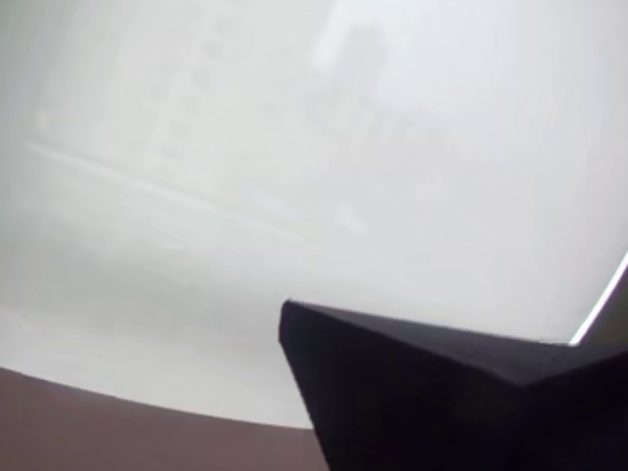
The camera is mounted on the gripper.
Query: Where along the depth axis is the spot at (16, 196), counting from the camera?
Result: 0.528 m.
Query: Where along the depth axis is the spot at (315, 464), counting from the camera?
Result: 0.655 m.
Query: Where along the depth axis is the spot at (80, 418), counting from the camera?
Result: 0.499 m.
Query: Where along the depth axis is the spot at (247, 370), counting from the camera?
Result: 0.786 m.
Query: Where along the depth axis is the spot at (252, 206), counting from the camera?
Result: 0.660 m.
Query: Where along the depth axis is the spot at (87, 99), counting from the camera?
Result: 0.513 m.
